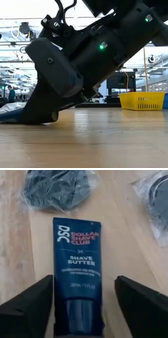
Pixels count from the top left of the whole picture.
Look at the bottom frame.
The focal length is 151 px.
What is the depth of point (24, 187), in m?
0.17
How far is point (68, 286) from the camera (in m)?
0.09
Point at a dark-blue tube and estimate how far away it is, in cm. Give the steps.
Location: (76, 275)
Endpoints: (54, 277), (101, 276)
Apparent size = √((101 − 54)² + (277 − 276)²) = 47 px
Physical size ≈ 3.2 cm
Distance from the camera = focal length × physical size ÷ apparent size = 151 × 3.2 ÷ 47 = 10.3 cm
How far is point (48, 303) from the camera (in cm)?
9.0
